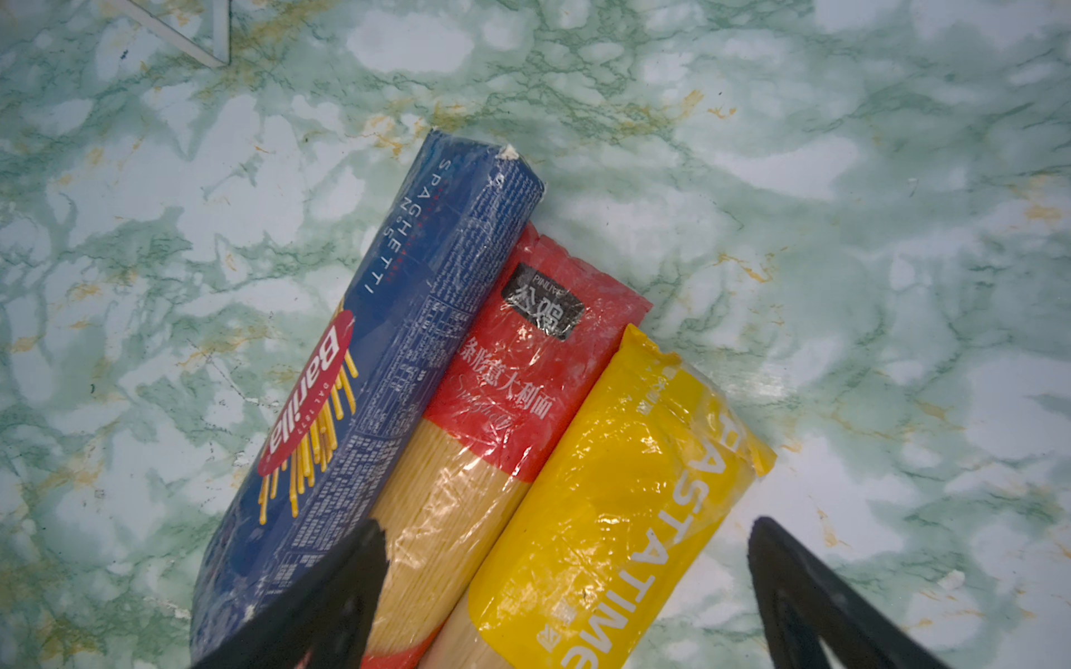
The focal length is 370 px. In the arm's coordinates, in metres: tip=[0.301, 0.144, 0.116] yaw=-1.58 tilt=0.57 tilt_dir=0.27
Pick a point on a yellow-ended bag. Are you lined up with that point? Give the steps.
Yellow-ended bag: at (656, 461)
Where the gripper would land: (590, 457)
Error right in the picture ≈ 0.028 m
Error up in the picture ≈ 0.000 m
Picture right, in the arm's axes = (cos(yaw), sin(yaw)) = (cos(-1.58), sin(-1.58)) = (-0.009, -1.000)
Picture up, in the arm's axes = (-sin(yaw), cos(yaw)) = (1.000, -0.009)
Move = error right * picture right + error up * picture up = 0.028 * (-0.009, -1.000) + 0.000 * (1.000, -0.009) = (0.000, -0.028) m
New position = tip + move = (0.301, 0.144) + (0.000, -0.028) = (0.301, 0.116) m
Length of the move = sqrt(0.000^2 + (-0.028)^2) = 0.028 m
Lined up (within 0.02 m)? 0.028 >= 0.02, so no
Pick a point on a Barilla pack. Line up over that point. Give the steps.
Barilla pack: at (470, 193)
Where the gripper would land: (590, 457)
Error right in the picture ≈ -0.049 m
Error up in the picture ≈ 0.110 m
Picture right, in the arm's axes = (cos(yaw), sin(yaw)) = (cos(-1.58), sin(-1.58)) = (-0.009, -1.000)
Picture up, in the arm's axes = (-sin(yaw), cos(yaw)) = (1.000, -0.009)
Move = error right * picture right + error up * picture up = -0.049 * (-0.009, -1.000) + 0.110 * (1.000, -0.009) = (0.110, 0.048) m
New position = tip + move = (0.301, 0.144) + (0.110, 0.048) = (0.411, 0.192) m
Length of the move = sqrt(0.110^2 + 0.048^2) = 0.120 m
Lined up before moving (within 0.02 m)? 0.120 >= 0.02, so no
